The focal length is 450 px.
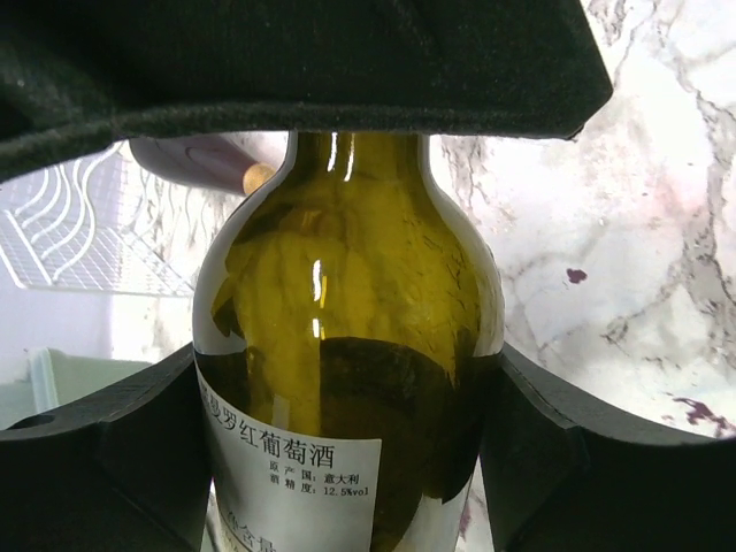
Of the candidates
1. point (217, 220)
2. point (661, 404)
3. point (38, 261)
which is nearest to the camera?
point (661, 404)

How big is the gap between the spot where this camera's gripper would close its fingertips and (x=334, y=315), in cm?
6.9

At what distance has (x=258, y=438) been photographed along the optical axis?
0.288 ft

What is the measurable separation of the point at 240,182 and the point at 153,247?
243 millimetres

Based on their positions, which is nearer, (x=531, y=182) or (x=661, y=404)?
(x=661, y=404)

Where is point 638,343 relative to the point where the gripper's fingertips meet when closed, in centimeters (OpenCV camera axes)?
(13.2, 1.0, 6.0)

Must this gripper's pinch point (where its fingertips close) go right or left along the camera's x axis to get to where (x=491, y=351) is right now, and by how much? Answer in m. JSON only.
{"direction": "right", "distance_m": 0.034}

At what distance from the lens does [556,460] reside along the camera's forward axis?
75 mm

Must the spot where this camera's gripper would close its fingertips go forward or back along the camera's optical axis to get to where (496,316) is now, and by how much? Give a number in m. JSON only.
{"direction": "back", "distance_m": 0.047}

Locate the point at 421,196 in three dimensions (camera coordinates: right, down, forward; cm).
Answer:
(1.0, -1.7, 9.0)

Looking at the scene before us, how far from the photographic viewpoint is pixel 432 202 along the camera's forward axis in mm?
93

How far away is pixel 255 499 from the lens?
96 millimetres

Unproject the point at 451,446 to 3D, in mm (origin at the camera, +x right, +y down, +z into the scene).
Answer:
(17, 36, 98)

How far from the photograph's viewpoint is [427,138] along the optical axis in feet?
0.311

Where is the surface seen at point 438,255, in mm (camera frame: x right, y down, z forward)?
(13, -5, 89)

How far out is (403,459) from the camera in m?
0.090

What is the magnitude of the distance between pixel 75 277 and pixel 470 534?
0.376m

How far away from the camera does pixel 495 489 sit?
112 millimetres

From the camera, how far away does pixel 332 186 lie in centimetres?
8.5

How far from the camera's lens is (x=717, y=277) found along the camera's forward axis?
0.632 ft

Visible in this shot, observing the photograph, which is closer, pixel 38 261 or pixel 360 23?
pixel 360 23

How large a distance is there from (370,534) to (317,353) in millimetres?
45

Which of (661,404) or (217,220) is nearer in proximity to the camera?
(661,404)

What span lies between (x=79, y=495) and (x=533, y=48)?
9.9 cm

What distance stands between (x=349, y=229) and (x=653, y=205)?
7.44 inches

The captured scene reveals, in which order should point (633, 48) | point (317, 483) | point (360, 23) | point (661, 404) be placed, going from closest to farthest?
point (360, 23), point (317, 483), point (661, 404), point (633, 48)

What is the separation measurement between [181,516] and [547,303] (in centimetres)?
19.7
